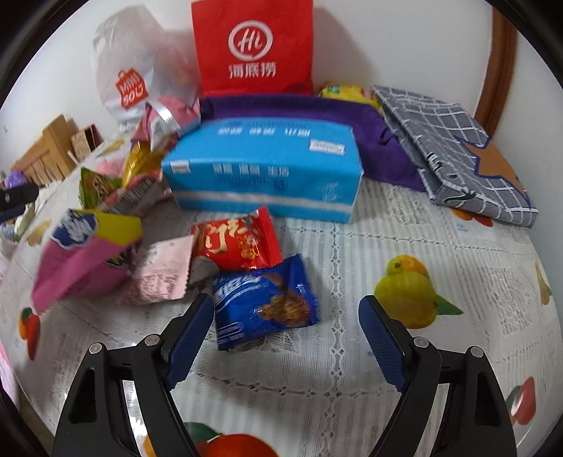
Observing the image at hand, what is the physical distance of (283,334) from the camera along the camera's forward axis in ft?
0.380

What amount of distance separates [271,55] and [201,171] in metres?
0.316

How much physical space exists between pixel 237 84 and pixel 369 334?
0.453 metres

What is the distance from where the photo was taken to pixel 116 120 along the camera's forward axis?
13.98 inches

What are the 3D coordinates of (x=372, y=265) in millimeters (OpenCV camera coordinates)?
(64, 19, 151)

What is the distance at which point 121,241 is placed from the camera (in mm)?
120

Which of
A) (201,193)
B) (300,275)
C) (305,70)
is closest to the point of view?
(300,275)

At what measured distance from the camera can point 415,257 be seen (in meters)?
0.155

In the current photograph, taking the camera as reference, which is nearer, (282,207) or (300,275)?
(300,275)

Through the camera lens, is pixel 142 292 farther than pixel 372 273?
No

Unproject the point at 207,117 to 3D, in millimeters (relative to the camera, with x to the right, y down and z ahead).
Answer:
(-147, -229, 342)

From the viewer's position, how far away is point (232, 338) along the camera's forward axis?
0.103 metres

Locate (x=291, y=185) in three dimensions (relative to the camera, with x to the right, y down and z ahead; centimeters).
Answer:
(0.4, -3.8, 15.0)

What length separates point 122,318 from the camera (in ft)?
0.377

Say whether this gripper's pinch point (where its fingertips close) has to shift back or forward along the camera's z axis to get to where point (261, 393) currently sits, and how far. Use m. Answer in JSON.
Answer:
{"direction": "back", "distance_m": 0.034}

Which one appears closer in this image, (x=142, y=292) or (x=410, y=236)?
(x=142, y=292)

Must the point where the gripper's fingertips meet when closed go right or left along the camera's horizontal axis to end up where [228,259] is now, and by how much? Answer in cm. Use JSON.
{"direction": "left", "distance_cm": 3.8}

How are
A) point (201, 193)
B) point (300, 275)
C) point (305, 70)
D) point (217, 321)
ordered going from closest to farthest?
point (217, 321) < point (300, 275) < point (201, 193) < point (305, 70)

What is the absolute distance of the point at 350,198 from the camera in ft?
0.494

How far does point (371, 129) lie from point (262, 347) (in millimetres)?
291

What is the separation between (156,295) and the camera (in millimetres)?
107

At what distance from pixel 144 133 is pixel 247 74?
0.867 ft

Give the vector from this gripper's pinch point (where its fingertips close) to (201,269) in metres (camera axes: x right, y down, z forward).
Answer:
(-0.055, -0.017, 0.001)

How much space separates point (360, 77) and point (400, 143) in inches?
9.98

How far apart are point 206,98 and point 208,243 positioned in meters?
0.374

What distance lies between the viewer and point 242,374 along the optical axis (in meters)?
0.101

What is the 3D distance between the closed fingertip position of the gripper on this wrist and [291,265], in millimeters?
21
